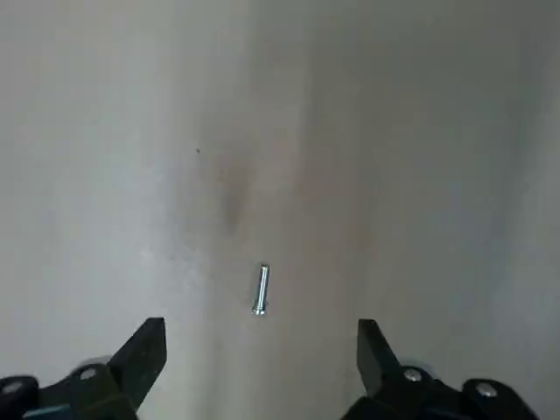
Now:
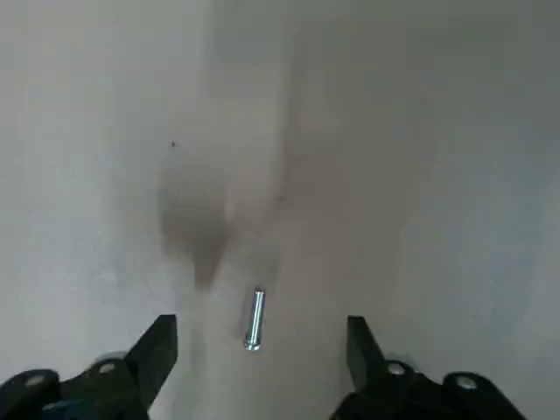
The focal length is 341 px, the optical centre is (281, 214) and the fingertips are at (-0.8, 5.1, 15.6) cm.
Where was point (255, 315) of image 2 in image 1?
[261, 285]
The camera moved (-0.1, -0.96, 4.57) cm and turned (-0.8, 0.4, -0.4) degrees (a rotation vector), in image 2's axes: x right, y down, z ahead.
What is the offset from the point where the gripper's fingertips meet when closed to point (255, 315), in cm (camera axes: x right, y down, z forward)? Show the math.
In image 1: (261, 285)
Lens distortion: small
Corrected for the turn = (261, 285) rotated by (0.8, -0.4, 0.4) degrees = (258, 280)
Parallax in y = 280 − 315 = -35 px
Pixels from centre = 280 − 214 = 66 px
Depth = (focal length × move down − pixels from centre × move ahead) / parallax = (341 × (-0.96) − 66 × 4.57) / (-35) = (-327.36 − 301.62) / (-35) = -628.98 / (-35) = 18.0 cm
Right of the camera = (x − centre x) × depth / focal length = (255 − 281) × 18.0 / 341 = -1.4 cm
Down from the camera = (y − centre y) × depth / focal length = (315 − 214) × 18.0 / 341 = 5.3 cm
Offset = (right, down, depth) − fingertips = (-1.4, 5.3, 18.0) − (-0.8, 5.1, 15.6) = (-0.6, 0.2, 2.4) cm
Between the fingers? no
